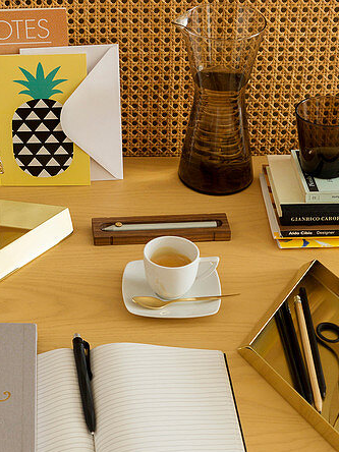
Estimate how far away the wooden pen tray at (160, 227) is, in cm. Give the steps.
Opposite edges: (92, 232), (230, 226)
Real span parallel to the image plane: about 17.6 cm
Apparent span = sqrt((230 - 92)^2 + (232 - 226)^2) = 138 px
Focal length: about 870 px
Depth = focal length * real span / apparent span = 870 * 17.6 / 138 = 111.0 cm
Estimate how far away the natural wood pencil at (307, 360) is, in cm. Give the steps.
Opposite edges: (296, 295), (319, 412)
Real span parallel to the image plane: about 12.7 cm
Apparent span = sqrt((319 - 296)^2 + (412 - 295)^2) = 119 px
Depth = focal length * real span / apparent span = 870 * 12.7 / 119 = 92.8 cm
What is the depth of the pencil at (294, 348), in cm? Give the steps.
Opposite edges: (282, 303), (311, 404)
Real span parallel to the image plane: about 11.3 cm
Apparent span = sqrt((311 - 282)^2 + (404 - 303)^2) = 105 px
Depth = focal length * real span / apparent span = 870 * 11.3 / 105 = 93.6 cm
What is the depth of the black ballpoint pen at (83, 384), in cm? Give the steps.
Opposite edges: (80, 336), (88, 431)
Real span parallel to the image plane: about 9.8 cm
Apparent span = sqrt((88 - 80)^2 + (431 - 336)^2) = 95 px
Depth = focal length * real span / apparent span = 870 * 9.8 / 95 = 89.7 cm
